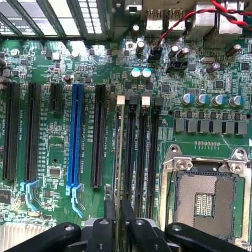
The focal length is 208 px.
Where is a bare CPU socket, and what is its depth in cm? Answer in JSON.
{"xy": [204, 200], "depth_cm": 18.0}
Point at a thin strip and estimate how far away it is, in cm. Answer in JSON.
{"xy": [117, 158], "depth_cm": 18.6}
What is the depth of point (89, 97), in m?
0.191
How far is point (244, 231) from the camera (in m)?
0.178
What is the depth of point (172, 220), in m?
0.182
